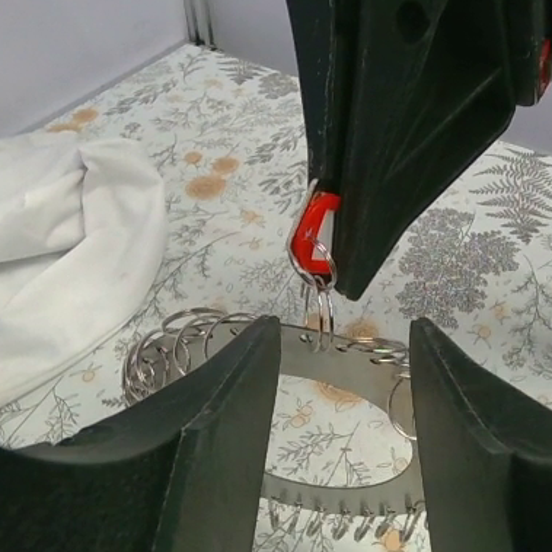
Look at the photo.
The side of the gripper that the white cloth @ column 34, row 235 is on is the left.
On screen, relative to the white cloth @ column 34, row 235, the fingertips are lower.
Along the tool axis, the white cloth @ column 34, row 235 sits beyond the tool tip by 9 inches.
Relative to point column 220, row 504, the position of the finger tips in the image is higher.
